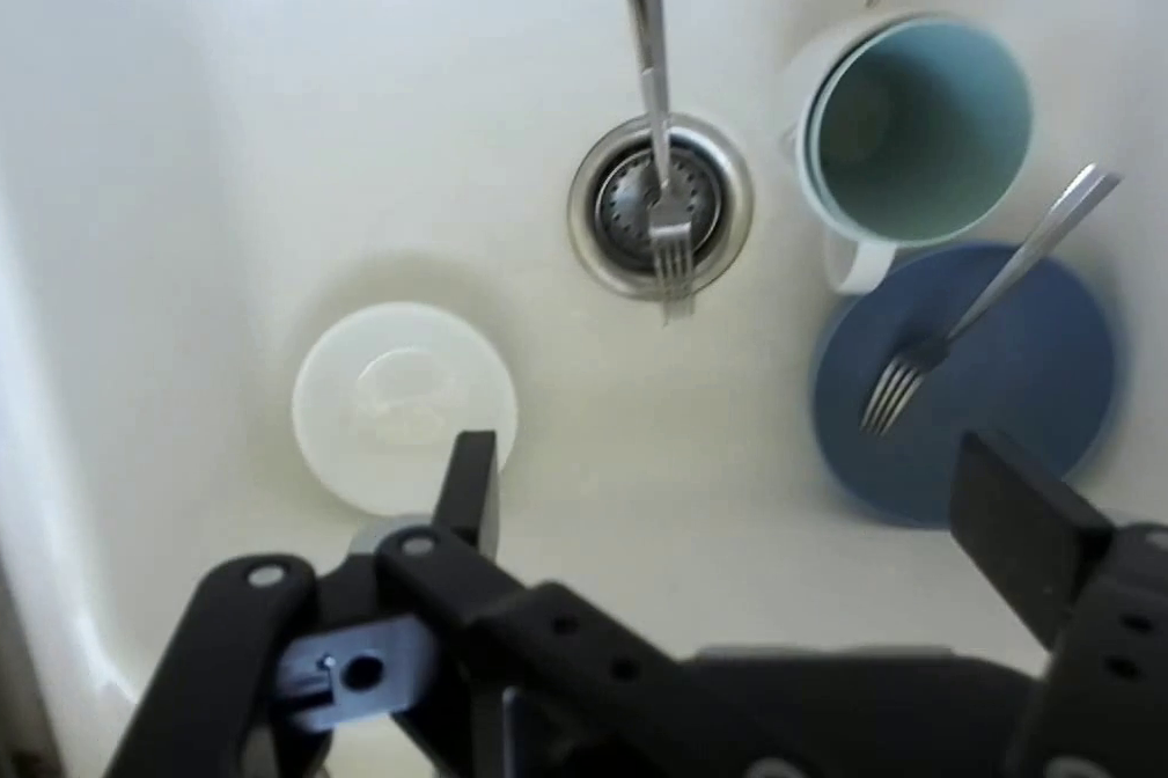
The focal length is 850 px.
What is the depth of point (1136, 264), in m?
0.51
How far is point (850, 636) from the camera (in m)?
0.61
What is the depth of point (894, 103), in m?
0.45
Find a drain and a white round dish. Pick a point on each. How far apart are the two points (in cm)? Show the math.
Drain: pixel (622, 211), depth ≈ 52.9 cm
White round dish: pixel (405, 406), depth ≈ 53.7 cm
Difference across the image ≈ 18.3 cm
Depth difference = 53.7 - 52.9 = 0.8 cm
Distance = sqrt(difference across the image^2 + depth difference^2) = sqrt(18.3^2 + 0.8^2) = 18.3 cm
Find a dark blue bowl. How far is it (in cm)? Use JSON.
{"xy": [961, 389], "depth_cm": 54.9}
